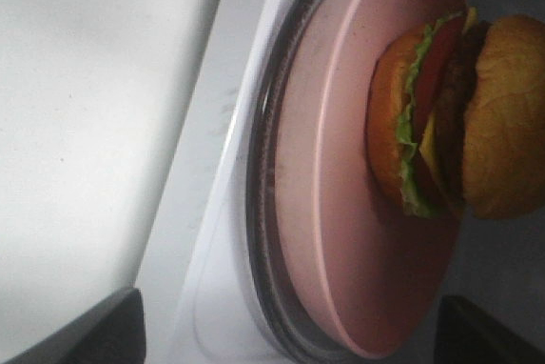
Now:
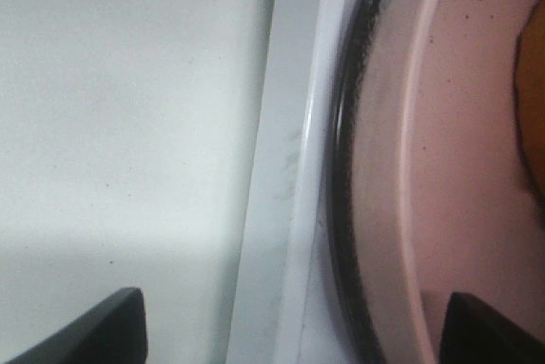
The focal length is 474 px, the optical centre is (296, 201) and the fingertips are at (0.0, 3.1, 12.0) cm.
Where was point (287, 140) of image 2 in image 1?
[226, 94]
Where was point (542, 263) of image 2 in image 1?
[364, 213]
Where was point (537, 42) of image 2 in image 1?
[388, 64]
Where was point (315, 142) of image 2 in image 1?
[246, 99]
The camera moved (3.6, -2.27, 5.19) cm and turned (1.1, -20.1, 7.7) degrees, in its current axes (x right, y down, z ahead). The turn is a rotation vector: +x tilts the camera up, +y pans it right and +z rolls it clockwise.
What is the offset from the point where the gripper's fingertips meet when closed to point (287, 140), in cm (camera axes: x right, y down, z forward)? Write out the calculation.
In image 1: (226, 94)
Lens distortion: small
Corrected for the turn = (226, 94) rotated by (-1.1, 20.1, -7.7) degrees = (380, 102)
Parallax in x = 380 - 287 = 93 px
Pixels from centre = 380 - 296 = 84 px
Depth = (focal length * move right - pixels from centre * move ahead) / parallax = (474 * 3.6 - 84 * 5.19) / 93 = (1706.4 - 435.96) / 93 = 1270.44 / 93 = 13.7 cm
Right of the camera = (x - centre x) * depth / focal length = (287 - 296) * 13.7 / 474 = -0.3 cm
Down from the camera = (y - centre y) * depth / focal length = (140 - 201) * 13.7 / 474 = -1.8 cm
From the fingertips = (right, down, depth) - fingertips = (-0.3, -1.8, 13.7) - (0.0, 3.1, 12.0) = (-0.3, -4.9, 1.7) cm
Between the fingers? no
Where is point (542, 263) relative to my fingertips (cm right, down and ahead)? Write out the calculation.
In image 1: (364, 213)
Lens distortion: small
Corrected for the turn = (364, 213) rotated by (-1.1, 20.1, -7.7) degrees = (552, 202)
Parallax in y = 202 - 263 = -61 px
Pixels from centre = 202 - 201 = 1 px
Depth = (focal length * move down - pixels from centre * move ahead) / parallax = (474 * (-2.27) - 1 * 5.19) / (-61) = (-1075.98 - 5.19) / (-61) = -1081.17 / (-61) = 17.7 cm
Right of the camera = (x - centre x) * depth / focal length = (542 - 296) * 17.7 / 474 = 9.2 cm
Down from the camera = (y - centre y) * depth / focal length = (263 - 201) * 17.7 / 474 = 2.3 cm
From the fingertips = (right, down, depth) - fingertips = (9.2, 2.3, 17.7) - (0.0, 3.1, 12.0) = (9.2, -0.8, 5.7) cm
Between the fingers? no
